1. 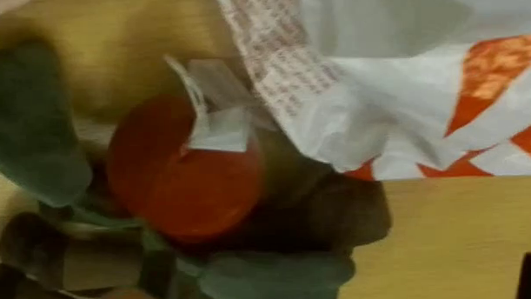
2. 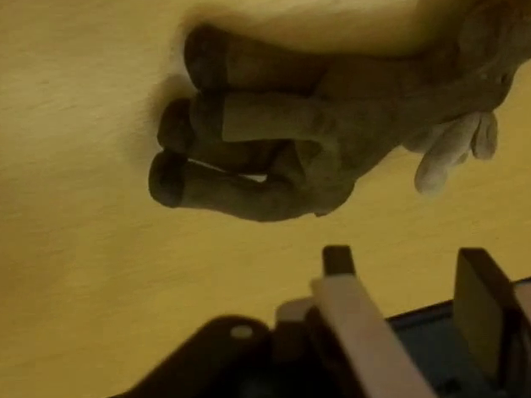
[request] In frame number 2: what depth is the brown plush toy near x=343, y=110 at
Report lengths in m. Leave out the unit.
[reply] 0.334
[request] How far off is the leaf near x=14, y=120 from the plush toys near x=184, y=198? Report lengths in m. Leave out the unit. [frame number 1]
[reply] 0.082
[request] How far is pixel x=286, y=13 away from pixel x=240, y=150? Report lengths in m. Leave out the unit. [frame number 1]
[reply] 0.061
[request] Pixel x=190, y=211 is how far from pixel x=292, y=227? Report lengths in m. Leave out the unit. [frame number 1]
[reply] 0.066
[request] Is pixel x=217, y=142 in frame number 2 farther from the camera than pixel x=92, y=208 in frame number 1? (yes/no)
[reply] Yes.
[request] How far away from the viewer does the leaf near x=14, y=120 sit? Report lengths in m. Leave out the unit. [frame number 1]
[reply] 0.276
